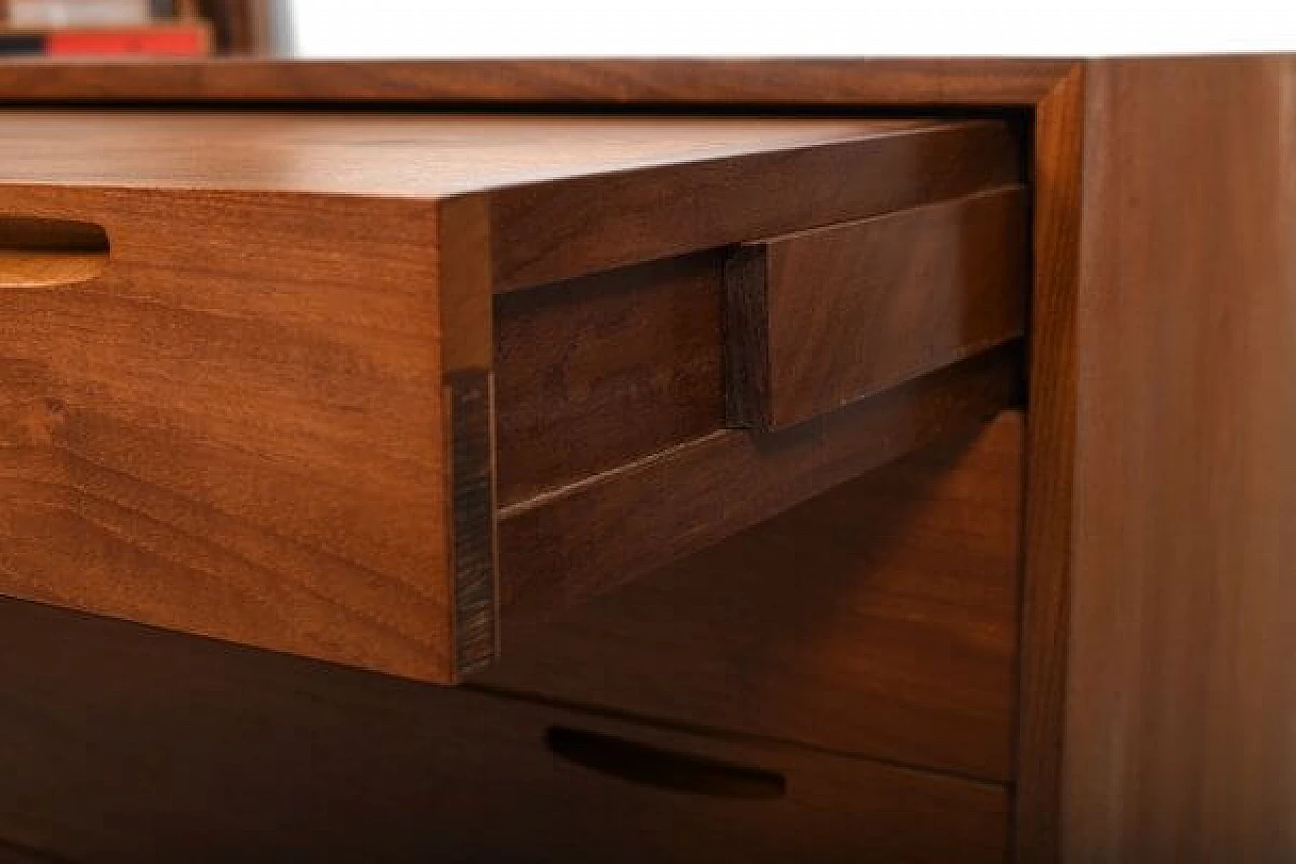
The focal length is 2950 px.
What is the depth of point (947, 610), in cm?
107.1
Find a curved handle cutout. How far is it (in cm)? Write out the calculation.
Position in the image: (664, 766)
Opposite edges: (545, 739), (786, 791)
Size in the image = √((786 − 545)² + (791 − 739)²) = 247 px
Actual size ≈ 9.5 cm
Distance from the camera = focal length × actual size / size in the image = 2950 × 9.5 / 247 = 113.5 cm
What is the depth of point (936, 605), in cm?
107.2
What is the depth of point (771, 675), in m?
1.101
